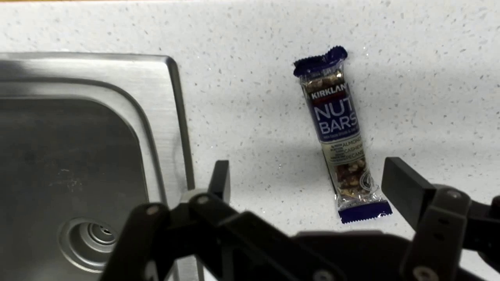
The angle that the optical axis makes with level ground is 67 degrees.
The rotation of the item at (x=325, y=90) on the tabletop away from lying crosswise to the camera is 69 degrees.
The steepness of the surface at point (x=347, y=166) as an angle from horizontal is 9 degrees.
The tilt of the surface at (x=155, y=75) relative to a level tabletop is 2 degrees.
